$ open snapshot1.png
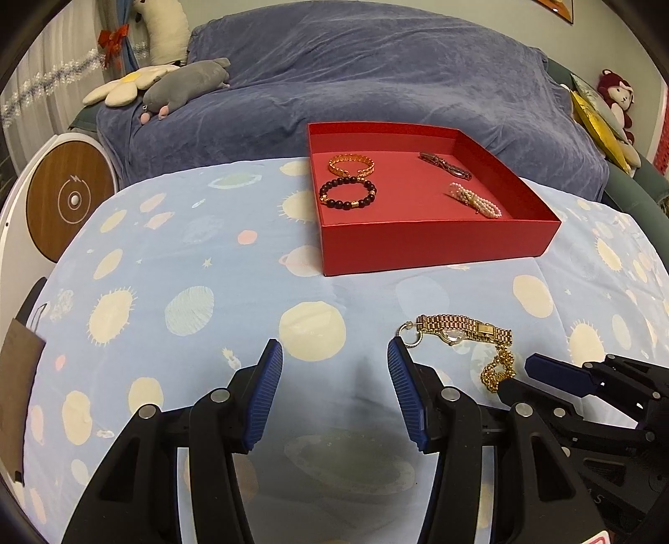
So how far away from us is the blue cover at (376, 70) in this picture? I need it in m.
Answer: 0.811 m.
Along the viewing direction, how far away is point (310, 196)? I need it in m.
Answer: 0.275 m.
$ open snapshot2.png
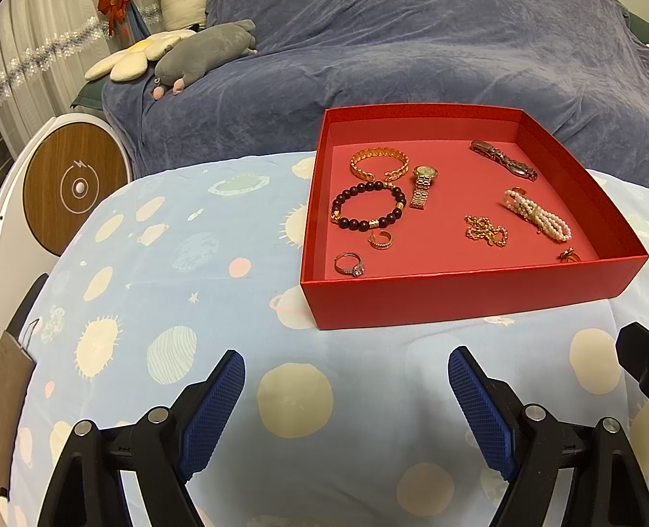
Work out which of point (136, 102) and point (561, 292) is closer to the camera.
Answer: Point (561, 292).
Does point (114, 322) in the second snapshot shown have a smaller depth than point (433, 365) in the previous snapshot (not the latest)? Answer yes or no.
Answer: No.
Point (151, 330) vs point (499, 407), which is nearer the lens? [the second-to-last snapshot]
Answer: Point (499, 407).
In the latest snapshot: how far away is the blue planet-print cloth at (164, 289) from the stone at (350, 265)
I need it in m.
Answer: 0.161 m.
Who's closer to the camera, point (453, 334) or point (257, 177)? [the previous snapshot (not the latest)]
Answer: Point (453, 334).
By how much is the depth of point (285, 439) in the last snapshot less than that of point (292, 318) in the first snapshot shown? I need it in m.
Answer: 0.037 m.
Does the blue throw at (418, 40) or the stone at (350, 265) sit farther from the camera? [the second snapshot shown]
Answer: The blue throw.
